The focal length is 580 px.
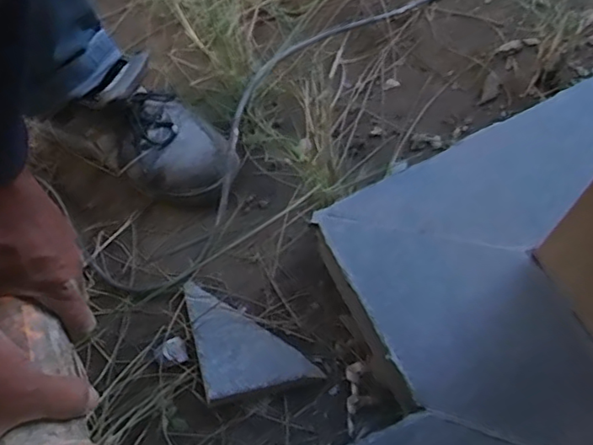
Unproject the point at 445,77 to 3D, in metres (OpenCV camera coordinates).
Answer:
(0.181, -0.177, 0.702)

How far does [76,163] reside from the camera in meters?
0.679

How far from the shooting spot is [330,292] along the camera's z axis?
1.926 ft

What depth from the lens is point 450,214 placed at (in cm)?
50.7

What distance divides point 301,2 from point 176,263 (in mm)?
399

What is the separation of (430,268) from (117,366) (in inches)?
13.05

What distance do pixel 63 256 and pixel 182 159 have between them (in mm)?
241

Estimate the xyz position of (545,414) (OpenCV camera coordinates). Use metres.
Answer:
(0.185, 0.143, 0.430)

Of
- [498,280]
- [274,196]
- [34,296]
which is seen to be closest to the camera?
[34,296]

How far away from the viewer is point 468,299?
470 mm

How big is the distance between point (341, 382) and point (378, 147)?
270mm

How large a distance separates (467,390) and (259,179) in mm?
328

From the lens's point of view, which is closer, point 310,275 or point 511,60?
point 310,275

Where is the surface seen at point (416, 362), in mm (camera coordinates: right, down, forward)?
(94, 109, 450)

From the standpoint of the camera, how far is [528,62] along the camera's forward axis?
27.17 inches

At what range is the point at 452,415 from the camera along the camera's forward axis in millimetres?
434

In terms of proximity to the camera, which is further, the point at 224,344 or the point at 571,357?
the point at 224,344

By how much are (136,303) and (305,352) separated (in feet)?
0.611

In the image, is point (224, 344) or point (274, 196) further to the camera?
point (274, 196)

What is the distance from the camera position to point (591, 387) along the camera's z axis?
43.5cm

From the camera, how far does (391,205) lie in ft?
1.662

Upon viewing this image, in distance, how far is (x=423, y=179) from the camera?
0.525m

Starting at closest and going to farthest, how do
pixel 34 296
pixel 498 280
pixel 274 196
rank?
pixel 34 296, pixel 498 280, pixel 274 196
